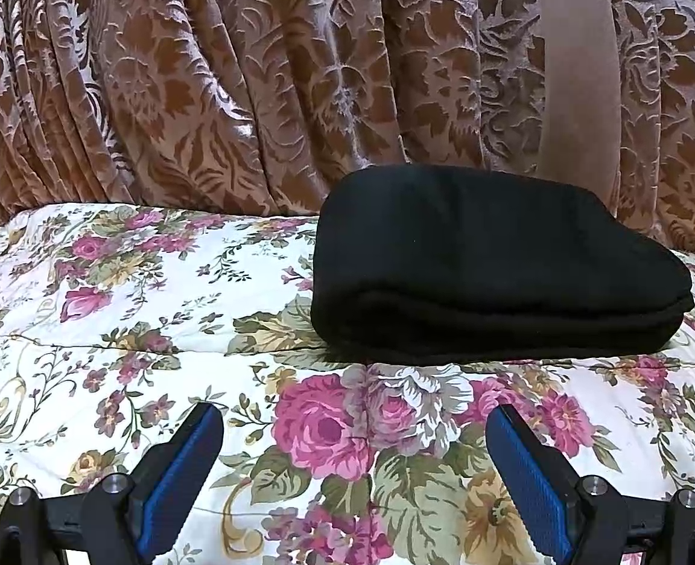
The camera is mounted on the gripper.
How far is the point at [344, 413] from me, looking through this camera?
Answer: ~17.5 centimetres
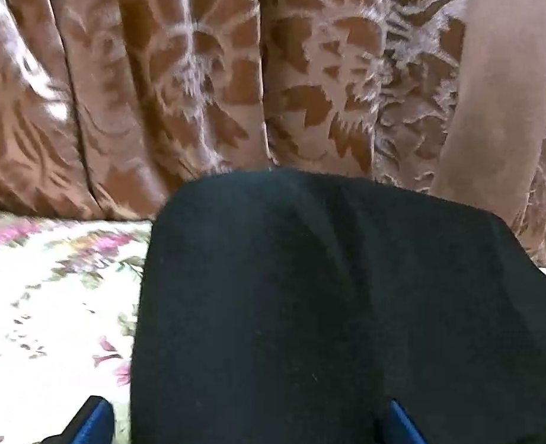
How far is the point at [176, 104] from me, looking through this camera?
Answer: ~30.8 centimetres
